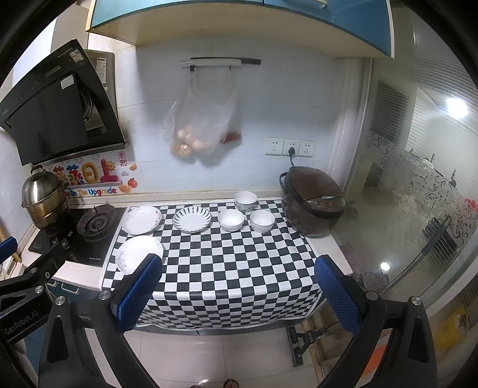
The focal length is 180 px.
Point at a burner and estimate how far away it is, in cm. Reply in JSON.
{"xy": [93, 225], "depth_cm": 71.2}
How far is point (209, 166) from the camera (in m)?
0.901
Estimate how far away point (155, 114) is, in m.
0.704
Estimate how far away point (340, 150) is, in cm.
76.6
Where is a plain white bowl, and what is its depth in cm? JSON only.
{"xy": [231, 218], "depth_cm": 83.4}
